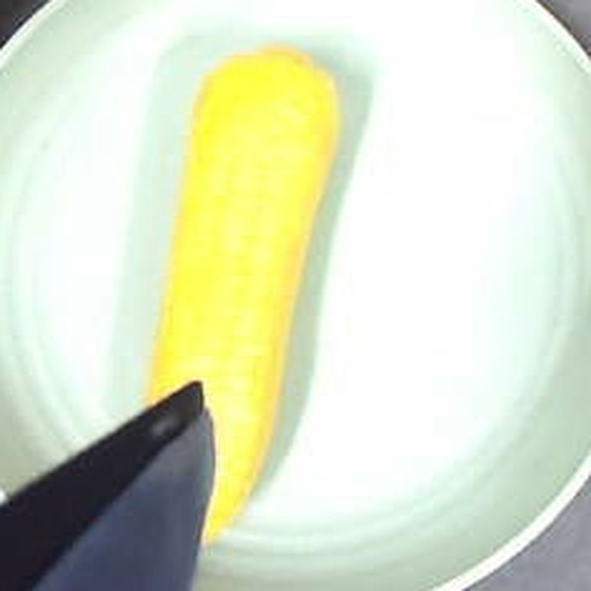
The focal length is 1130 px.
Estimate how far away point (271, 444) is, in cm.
32.1
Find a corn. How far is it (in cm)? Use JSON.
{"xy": [264, 133], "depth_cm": 30.1}
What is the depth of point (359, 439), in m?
0.323
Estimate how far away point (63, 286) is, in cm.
32.5
